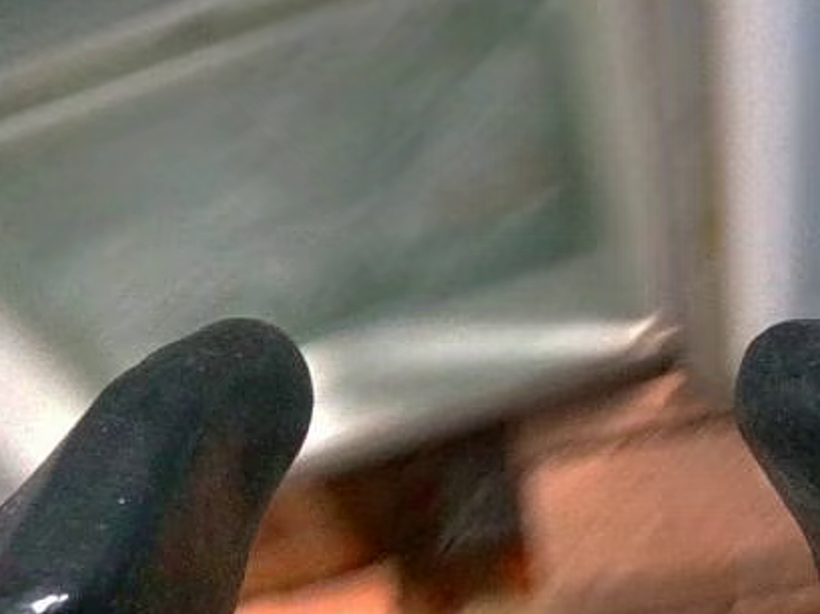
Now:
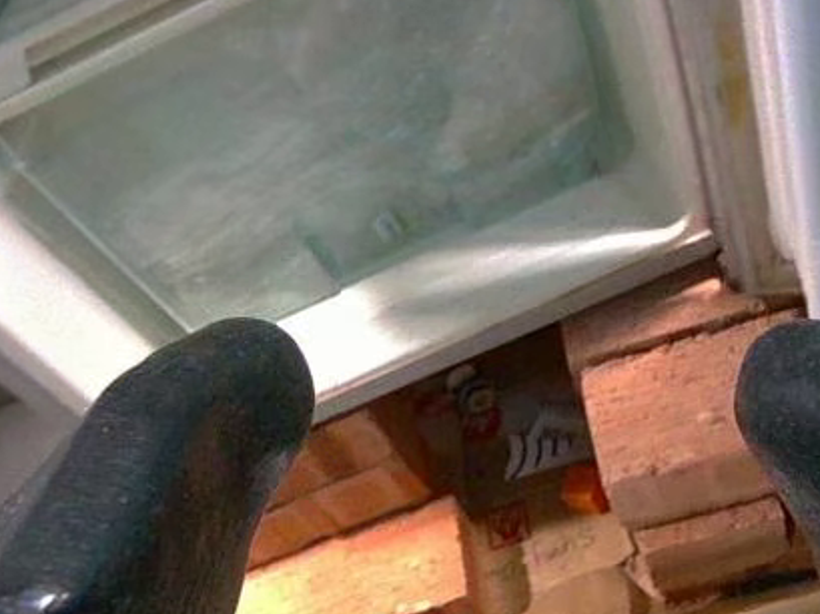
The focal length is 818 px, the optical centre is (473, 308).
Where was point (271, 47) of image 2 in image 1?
[237, 113]
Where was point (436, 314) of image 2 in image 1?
[388, 387]
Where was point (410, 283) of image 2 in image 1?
[362, 353]
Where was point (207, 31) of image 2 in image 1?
[170, 92]
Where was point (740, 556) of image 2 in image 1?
out of view
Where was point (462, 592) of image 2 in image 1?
out of view
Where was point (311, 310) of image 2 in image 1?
hidden
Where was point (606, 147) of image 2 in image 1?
[571, 232]
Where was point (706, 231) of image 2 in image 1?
[666, 332]
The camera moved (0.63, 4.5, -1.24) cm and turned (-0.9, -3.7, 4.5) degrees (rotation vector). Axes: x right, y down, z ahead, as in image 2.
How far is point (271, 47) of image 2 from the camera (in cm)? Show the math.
Match in image 1: (237, 113)
Lens distortion: small
With the camera's turn undone = (237, 113) rotated by (0.9, 3.7, -4.5) degrees = (278, 120)
Parallax in y = 120 - 47 = 73 px
Pixels from centre = 120 - 308 = -188 px
Depth = (focal length * move down - pixels from centre * move ahead) / parallax = (818 * 4.5 - (-188) * (-1.24)) / 73 = (3681 - 233.12) / 73 = 3447.88 / 73 = 47.2 cm
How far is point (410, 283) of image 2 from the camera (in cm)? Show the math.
Match in image 1: (362, 353)
Lens distortion: small
With the camera's turn undone = (362, 353) rotated by (0.9, 3.7, -4.5) degrees = (419, 346)
Parallax in y = 346 - 283 = 63 px
Pixels from centre = 346 - 308 = 38 px
Depth = (focal length * move down - pixels from centre * move ahead) / parallax = (818 * 4.5 - 38 * (-1.24)) / 63 = (3681 - (-47.12)) / 63 = 3728.12 / 63 = 59.2 cm
